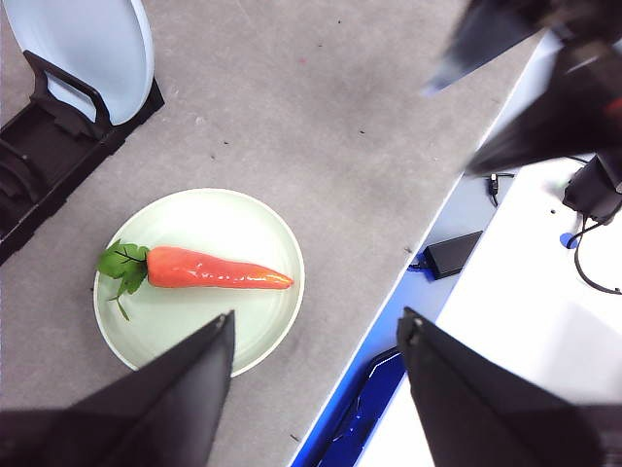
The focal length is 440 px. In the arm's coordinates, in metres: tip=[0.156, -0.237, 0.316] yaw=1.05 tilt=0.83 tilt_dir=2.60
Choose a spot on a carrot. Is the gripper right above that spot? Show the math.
Carrot: pixel (214, 270)
Where the gripper would land: (310, 416)
Offset right in the picture: about -0.094 m
Offset up in the picture: about 0.126 m
Picture right, in the arm's axes = (cos(yaw), sin(yaw)) = (cos(1.05), sin(1.05)) = (0.498, 0.867)
Picture up, in the arm's axes = (-sin(yaw), cos(yaw)) = (-0.867, 0.498)
Move = offset right * picture right + offset up * picture up = -0.094 * (0.498, 0.867) + 0.126 * (-0.867, 0.498) = (-0.156, -0.019) m
Target = tip + move = (0.156, -0.237) + (-0.156, -0.019) = (0.000, -0.256) m
Length of the move = sqrt((-0.156)^2 + (-0.019)^2) = 0.157 m
Lined up (within 0.02 m)? 0.157 >= 0.02, so no
